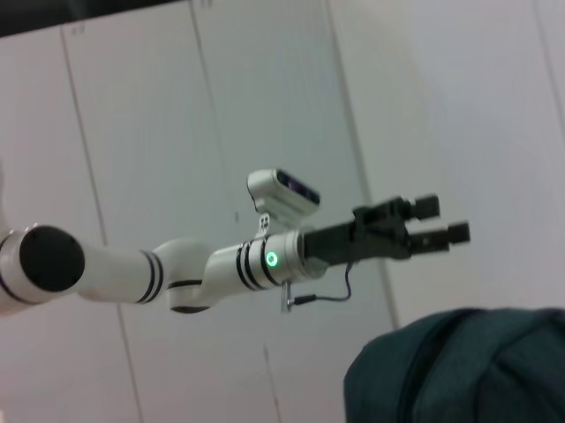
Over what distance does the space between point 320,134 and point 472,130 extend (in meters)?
0.638

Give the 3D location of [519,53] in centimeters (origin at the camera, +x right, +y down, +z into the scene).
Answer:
(32.4, -22.6, 75.8)

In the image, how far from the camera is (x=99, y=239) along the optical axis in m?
1.504

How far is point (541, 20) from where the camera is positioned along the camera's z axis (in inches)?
27.63

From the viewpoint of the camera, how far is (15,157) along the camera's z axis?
149.3 cm

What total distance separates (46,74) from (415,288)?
45.39 inches

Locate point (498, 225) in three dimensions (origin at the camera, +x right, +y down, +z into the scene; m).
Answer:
(0.350, 0.019, 0.898)

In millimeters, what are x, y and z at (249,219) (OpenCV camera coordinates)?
(-110, 16, 1508)

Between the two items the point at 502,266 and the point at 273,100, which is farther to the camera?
the point at 273,100

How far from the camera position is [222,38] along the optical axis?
1506mm

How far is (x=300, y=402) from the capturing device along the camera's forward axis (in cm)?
151.0

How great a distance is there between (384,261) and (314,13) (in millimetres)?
722

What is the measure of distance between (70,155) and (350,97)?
79.4cm

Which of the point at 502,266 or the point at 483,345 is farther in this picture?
the point at 502,266

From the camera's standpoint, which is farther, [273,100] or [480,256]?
[273,100]

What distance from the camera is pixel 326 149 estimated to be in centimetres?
150.4

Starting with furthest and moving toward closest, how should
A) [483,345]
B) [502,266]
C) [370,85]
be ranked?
[370,85]
[502,266]
[483,345]

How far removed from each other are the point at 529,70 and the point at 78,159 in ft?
3.914

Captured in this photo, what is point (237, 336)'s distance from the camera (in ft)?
4.943

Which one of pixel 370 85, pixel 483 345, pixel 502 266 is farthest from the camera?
pixel 370 85

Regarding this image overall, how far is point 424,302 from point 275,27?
0.849 metres

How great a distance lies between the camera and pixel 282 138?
1.507m

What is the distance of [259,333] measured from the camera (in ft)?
4.946
